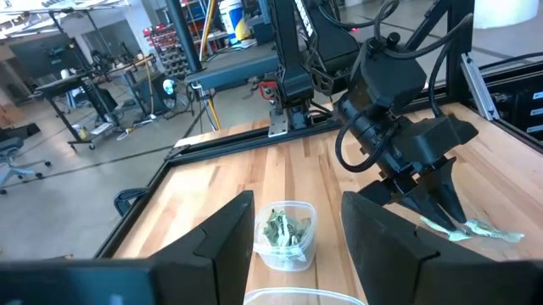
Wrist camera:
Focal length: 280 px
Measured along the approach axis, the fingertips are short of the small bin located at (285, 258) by 7 inches.
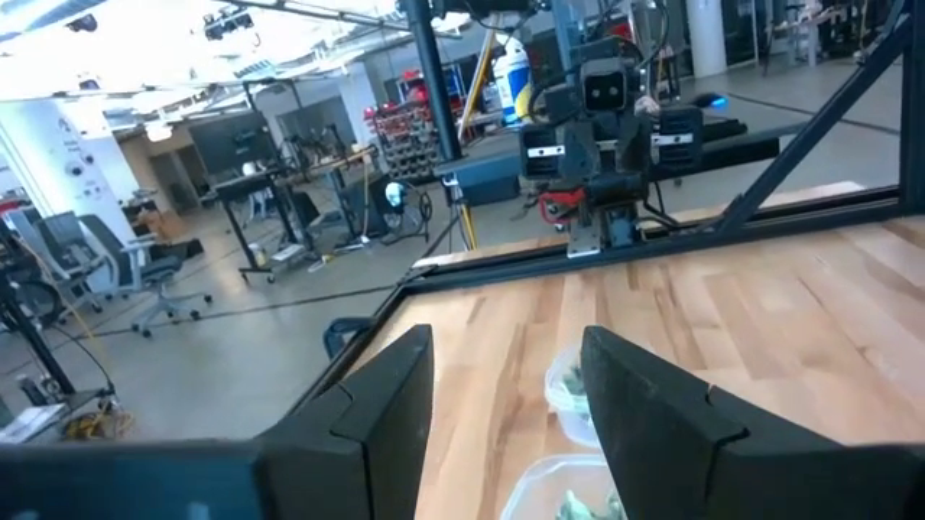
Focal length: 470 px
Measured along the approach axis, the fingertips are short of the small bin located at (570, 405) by 8 inches.
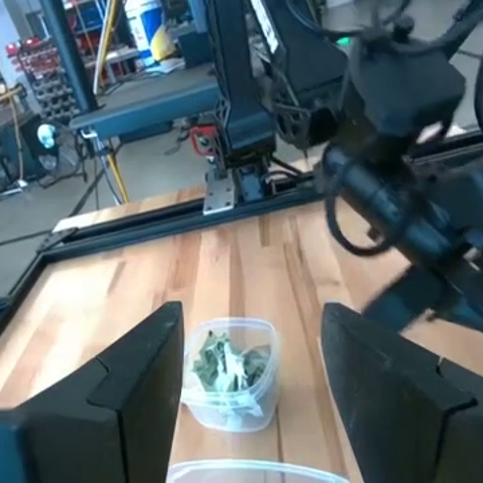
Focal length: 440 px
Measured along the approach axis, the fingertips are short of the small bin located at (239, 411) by 7 inches.
